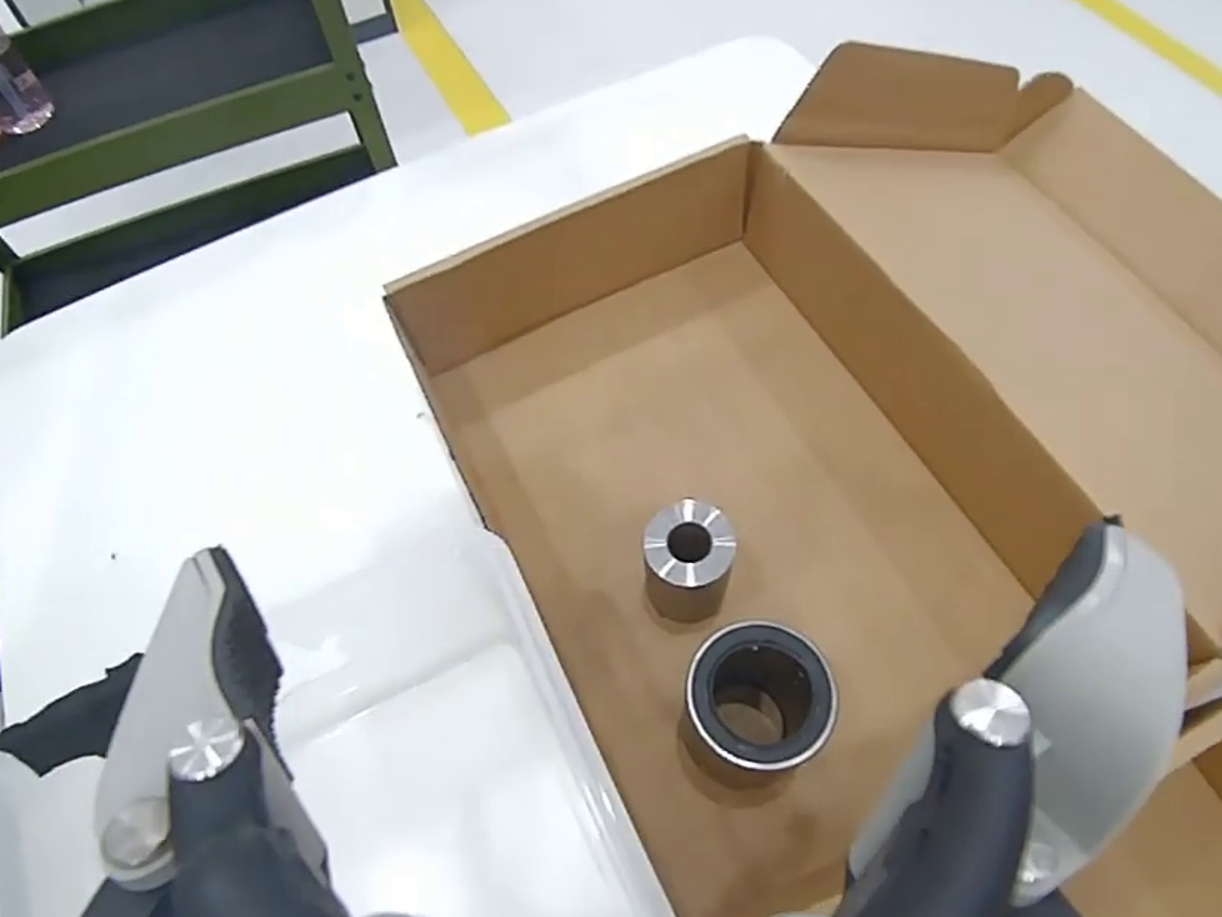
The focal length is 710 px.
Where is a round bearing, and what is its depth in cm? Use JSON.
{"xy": [762, 692], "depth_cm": 27.7}
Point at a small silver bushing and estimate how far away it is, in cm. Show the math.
Position in the image: (689, 545)
Edges: (643, 560), (733, 560)
Apparent span = 733 - 643 = 90 px
Physical span: about 3.6 cm
Depth = focal length * physical span / apparent span = 710 * 3.6 / 90 = 28.4 cm
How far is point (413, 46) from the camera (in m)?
1.56
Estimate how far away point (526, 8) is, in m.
1.60
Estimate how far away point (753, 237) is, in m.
0.41
